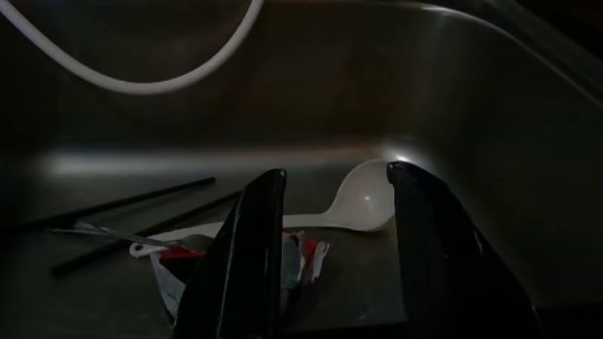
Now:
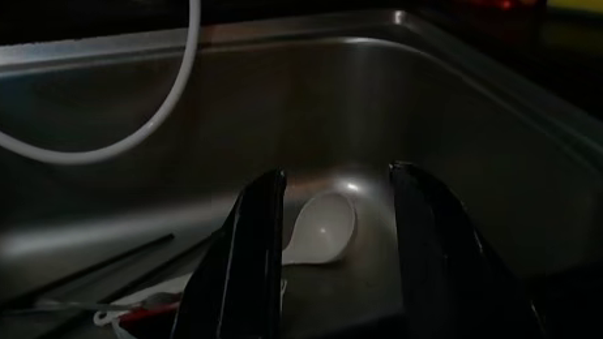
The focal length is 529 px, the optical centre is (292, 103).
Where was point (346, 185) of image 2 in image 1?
[397, 157]
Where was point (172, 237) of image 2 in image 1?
[214, 182]
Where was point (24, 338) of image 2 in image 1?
[61, 256]
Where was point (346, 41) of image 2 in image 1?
[422, 7]
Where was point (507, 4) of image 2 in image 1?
out of view
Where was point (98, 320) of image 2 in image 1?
[134, 251]
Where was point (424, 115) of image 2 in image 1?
[494, 97]
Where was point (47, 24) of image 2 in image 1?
out of view
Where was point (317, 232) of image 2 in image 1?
[361, 199]
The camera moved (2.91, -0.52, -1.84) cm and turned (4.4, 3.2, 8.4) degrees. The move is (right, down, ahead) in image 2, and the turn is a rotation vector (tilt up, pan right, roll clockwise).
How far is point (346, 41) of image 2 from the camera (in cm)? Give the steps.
Same point in image 1: (422, 7)
Lens distortion: small
With the camera's turn undone = (422, 7) rotated by (-4.4, -3.2, -8.4) degrees = (378, 34)
Shift in x = 378 − 346 = 32 px
Pixels from centre = 378 − 292 = 86 px
Depth = (focal length × move right − pixels from centre × move ahead) / shift = (529 × 2.91 − 86 × (-1.84)) / 32 = (1539.39 − (-158.24)) / 32 = 1697.63 / 32 = 53.1 cm
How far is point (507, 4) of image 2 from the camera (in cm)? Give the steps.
Same point in image 1: out of view, so can't triangulate
Estimated depth ≈ 50.1 cm
